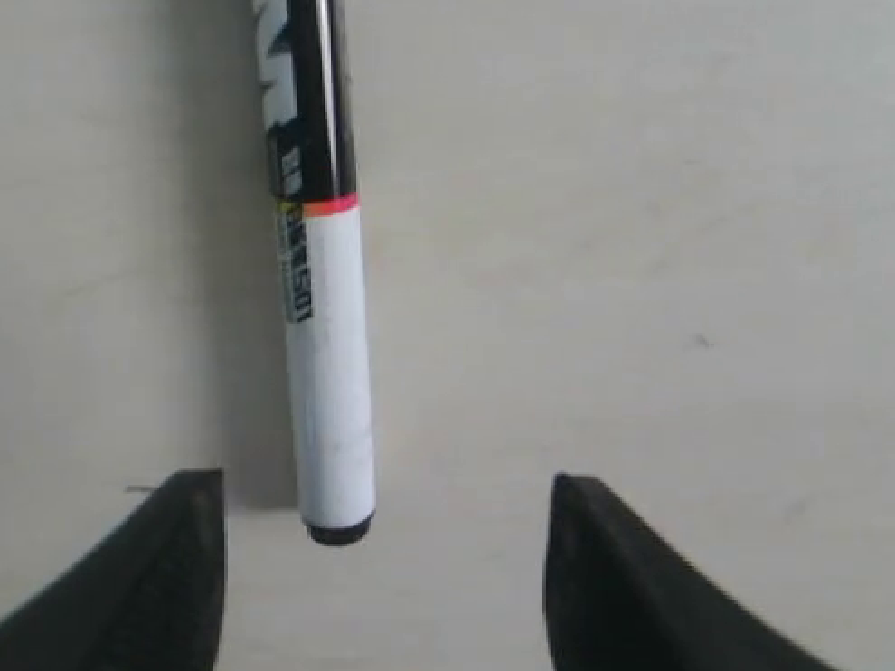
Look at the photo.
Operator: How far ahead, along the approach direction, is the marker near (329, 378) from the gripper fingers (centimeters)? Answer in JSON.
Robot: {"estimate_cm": 4.2}
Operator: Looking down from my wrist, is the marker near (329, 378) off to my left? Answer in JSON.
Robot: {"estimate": true}
